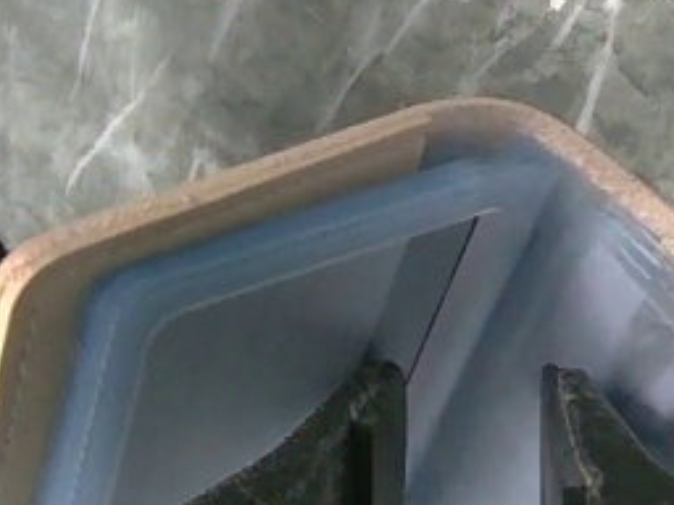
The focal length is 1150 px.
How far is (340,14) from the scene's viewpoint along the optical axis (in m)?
0.179

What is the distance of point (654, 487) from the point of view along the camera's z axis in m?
0.096

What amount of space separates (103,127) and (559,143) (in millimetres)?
121

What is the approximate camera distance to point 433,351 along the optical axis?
0.160 m

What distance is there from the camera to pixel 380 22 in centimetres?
17.2

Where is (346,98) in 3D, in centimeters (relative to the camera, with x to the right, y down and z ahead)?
(0.2, -2.4, 18.2)

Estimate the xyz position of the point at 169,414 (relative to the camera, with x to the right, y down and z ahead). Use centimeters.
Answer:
(-1.9, 1.9, 13.8)

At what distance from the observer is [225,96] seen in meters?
0.207

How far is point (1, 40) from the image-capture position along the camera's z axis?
0.883ft

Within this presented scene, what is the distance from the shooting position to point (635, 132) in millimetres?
141

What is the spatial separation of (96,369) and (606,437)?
0.055 metres

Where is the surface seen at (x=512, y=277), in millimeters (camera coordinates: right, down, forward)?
(24, 3, 156)

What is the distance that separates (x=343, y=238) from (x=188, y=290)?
0.062 feet

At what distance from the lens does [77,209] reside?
258 millimetres

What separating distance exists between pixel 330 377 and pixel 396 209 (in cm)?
2.8

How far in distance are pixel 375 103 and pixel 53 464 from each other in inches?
2.91

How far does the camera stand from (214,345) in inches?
5.28
